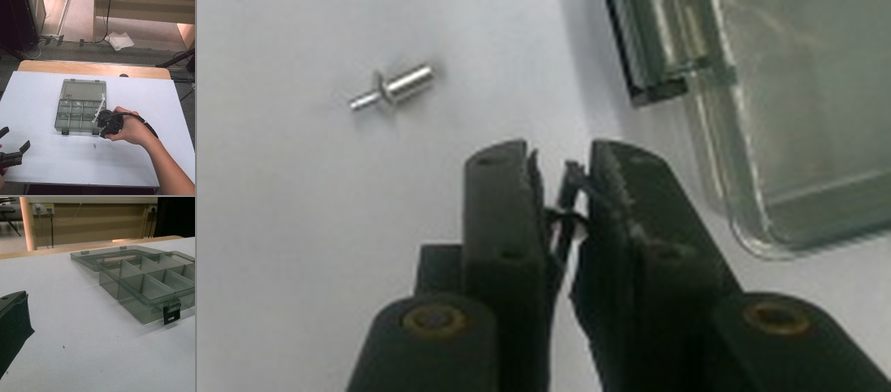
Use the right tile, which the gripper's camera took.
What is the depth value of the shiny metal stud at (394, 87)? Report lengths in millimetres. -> 147 mm
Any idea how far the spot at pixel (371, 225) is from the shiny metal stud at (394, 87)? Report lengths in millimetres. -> 28 mm
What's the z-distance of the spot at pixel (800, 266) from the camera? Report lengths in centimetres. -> 15.3 cm
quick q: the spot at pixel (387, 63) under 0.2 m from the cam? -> Yes
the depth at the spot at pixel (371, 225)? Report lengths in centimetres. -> 15.1 cm
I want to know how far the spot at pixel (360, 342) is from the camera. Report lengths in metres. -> 0.153 m
